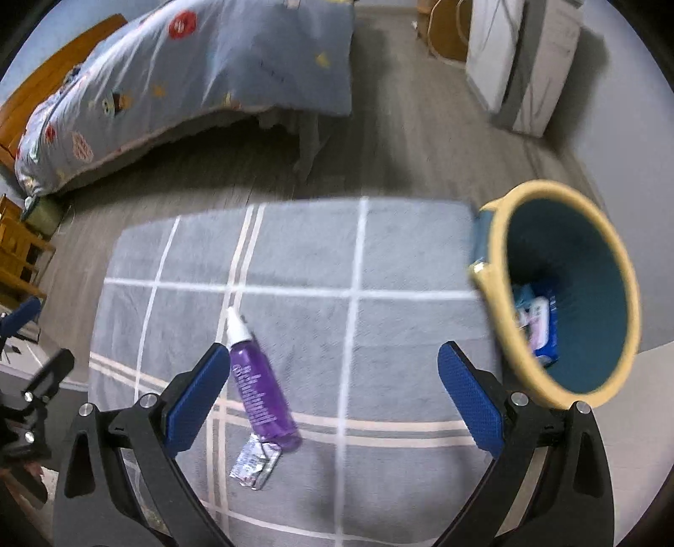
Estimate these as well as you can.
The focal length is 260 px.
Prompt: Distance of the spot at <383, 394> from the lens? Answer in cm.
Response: About 19.8 cm

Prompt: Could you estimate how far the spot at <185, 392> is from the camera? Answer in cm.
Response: About 7.0 cm

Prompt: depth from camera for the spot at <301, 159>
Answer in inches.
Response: About 22.3 in

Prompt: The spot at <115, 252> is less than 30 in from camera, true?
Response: Yes

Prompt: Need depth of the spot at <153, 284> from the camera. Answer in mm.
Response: About 272 mm

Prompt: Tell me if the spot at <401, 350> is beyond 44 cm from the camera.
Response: No

